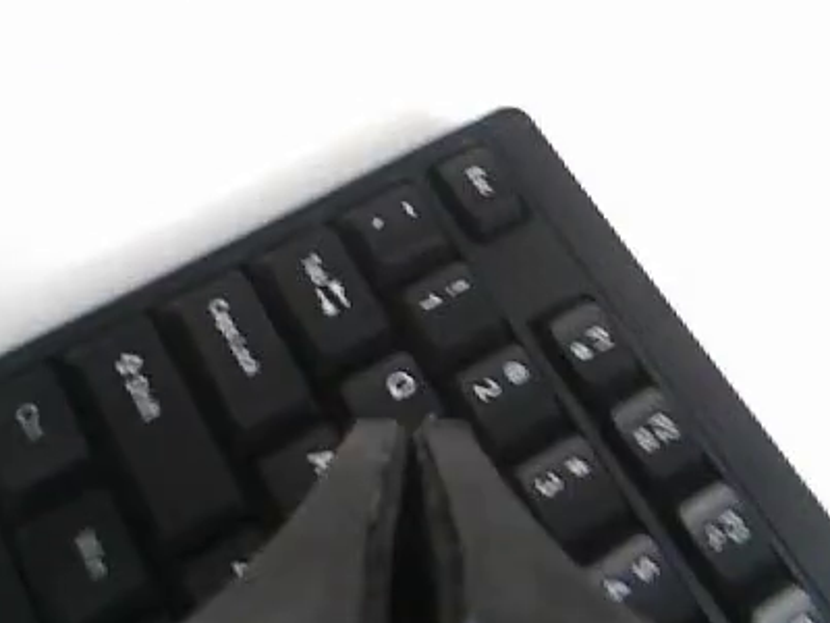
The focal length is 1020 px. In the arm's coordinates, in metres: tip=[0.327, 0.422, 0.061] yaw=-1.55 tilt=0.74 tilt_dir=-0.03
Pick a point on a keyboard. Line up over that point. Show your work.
Keyboard: at (86, 486)
Where the gripper would land: (374, 596)
Offset right in the image ≈ -0.051 m
Offset up in the image ≈ 0.016 m
Image right, in the arm's axes = (cos(yaw), sin(yaw)) = (cos(-1.55), sin(-1.55)) = (0.021, -1.000)
Image up, in the arm's axes = (-sin(yaw), cos(yaw)) = (1.000, 0.021)
Move = offset right × image right + offset up × image up = -0.051 × (0.021, -1.000) + 0.016 × (1.000, 0.021) = (0.015, 0.051) m
Target = tip + move = (0.327, 0.422) + (0.015, 0.051) = (0.342, 0.473) m
Length of the move = √(0.015² + 0.051²) = 0.053 m
Lined up before moving (within 0.02 m)? 0.053 ≥ 0.02, so no
